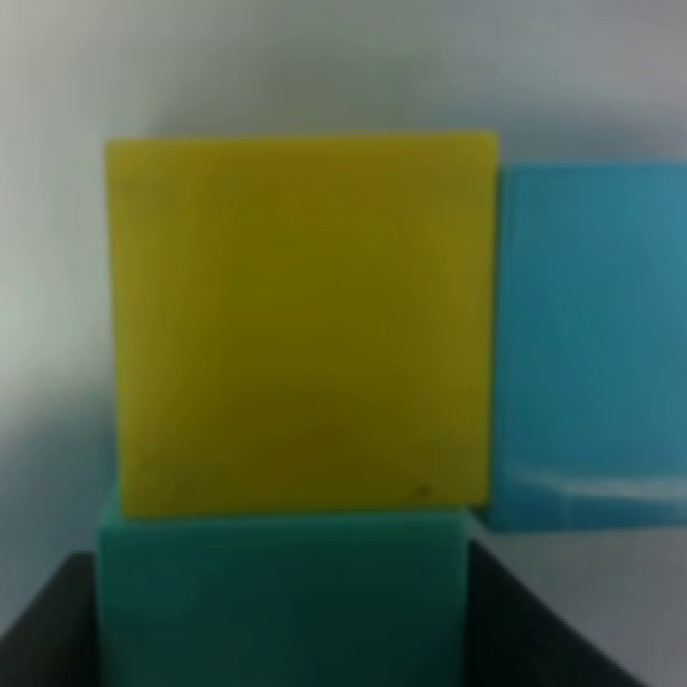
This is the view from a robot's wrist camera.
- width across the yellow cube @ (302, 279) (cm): 4.2
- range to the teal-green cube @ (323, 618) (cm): 11.0
